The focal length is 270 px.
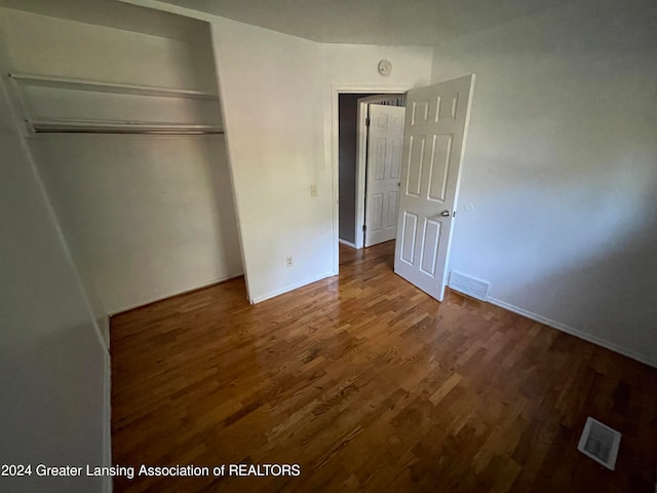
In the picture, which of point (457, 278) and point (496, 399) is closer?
point (496, 399)

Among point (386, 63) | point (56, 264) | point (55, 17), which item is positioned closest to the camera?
point (56, 264)

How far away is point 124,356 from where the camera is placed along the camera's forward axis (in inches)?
79.3

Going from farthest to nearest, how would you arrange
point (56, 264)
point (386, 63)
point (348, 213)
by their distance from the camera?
point (348, 213) > point (386, 63) > point (56, 264)

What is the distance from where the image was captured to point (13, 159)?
1287mm

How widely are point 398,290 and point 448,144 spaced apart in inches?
58.3

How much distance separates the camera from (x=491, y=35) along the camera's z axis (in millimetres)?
2152

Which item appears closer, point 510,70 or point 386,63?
point 510,70

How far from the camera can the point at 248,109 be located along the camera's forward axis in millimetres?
2154

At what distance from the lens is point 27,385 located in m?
0.89

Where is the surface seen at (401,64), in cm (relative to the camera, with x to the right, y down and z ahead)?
(70, -174, 255)

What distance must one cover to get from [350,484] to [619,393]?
1768mm

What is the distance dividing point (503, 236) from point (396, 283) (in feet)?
3.67

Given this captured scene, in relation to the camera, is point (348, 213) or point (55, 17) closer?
point (55, 17)

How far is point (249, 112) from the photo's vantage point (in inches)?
85.3

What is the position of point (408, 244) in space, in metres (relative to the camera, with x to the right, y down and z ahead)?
(0.87, -0.02, 2.94)

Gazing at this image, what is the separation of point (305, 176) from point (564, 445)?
8.45 feet

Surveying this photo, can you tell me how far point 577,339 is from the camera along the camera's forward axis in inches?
83.6

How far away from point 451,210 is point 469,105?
81cm

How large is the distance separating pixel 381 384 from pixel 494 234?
1.69 meters

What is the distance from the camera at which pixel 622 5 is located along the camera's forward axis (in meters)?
1.62

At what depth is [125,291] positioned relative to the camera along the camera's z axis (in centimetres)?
252

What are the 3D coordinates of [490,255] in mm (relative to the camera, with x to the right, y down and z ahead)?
(1519, 82, 2516)
